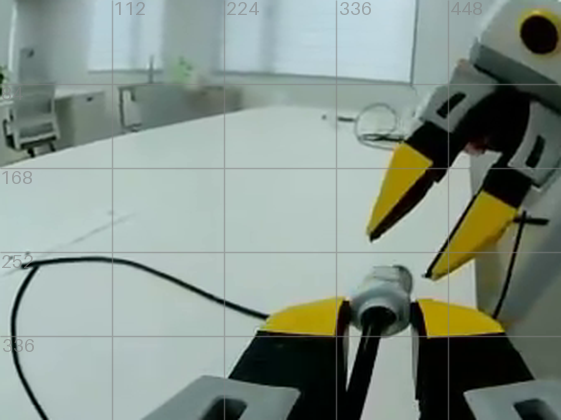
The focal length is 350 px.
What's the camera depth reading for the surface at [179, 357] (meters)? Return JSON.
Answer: {"result_m": 0.32}
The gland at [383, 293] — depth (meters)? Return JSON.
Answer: {"result_m": 0.12}
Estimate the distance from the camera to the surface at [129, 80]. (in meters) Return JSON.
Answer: {"result_m": 3.59}
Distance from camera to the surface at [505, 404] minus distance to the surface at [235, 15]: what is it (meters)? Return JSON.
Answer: {"result_m": -2.66}
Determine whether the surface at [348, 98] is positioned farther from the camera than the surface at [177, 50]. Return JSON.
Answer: {"result": false}
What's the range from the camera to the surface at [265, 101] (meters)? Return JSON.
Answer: {"result_m": 2.81}
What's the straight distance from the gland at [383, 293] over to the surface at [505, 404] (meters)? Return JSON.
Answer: {"result_m": 0.07}
